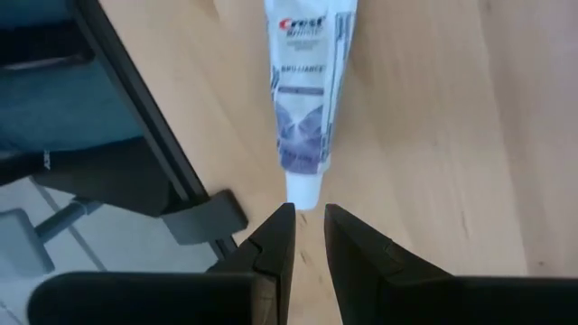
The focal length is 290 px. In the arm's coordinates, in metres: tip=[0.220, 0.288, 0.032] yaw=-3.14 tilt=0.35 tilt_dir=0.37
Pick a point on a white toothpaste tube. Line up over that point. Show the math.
White toothpaste tube: pixel (306, 82)
Where the gripper would land: (336, 164)
Error right in the picture ≈ -0.013 m
Error up in the picture ≈ 0.042 m
Picture right, in the arm's axes = (cos(yaw), sin(yaw)) = (cos(-3.14), sin(-3.14)) = (-1.000, -0.002)
Picture up, in the arm's axes = (-sin(yaw), cos(yaw)) = (0.002, -1.000)
Move = error right × picture right + error up × picture up = -0.013 × (-1.000, -0.002) + 0.042 × (0.002, -1.000) = (0.013, -0.042) m
Target = tip + move = (0.220, 0.288) + (0.013, -0.042) = (0.233, 0.246) m
Length of the move = √(0.013² + (-0.042)²) = 0.044 m
Already lined up (within 0.02 m)? 0.044 ≥ 0.02, so no
